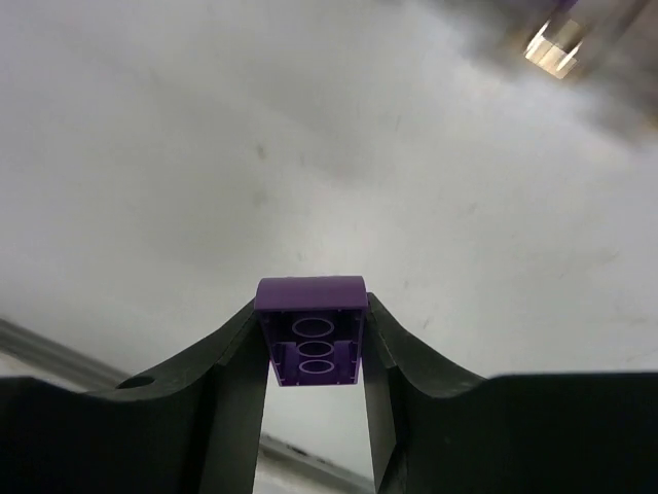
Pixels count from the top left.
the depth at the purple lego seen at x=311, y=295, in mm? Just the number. 129
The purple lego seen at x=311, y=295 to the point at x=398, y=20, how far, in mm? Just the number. 146
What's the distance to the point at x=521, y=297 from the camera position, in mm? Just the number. 260
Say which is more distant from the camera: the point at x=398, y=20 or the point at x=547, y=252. point at x=547, y=252
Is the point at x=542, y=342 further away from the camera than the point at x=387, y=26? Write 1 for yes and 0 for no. 1
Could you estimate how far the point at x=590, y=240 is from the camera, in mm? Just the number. 240
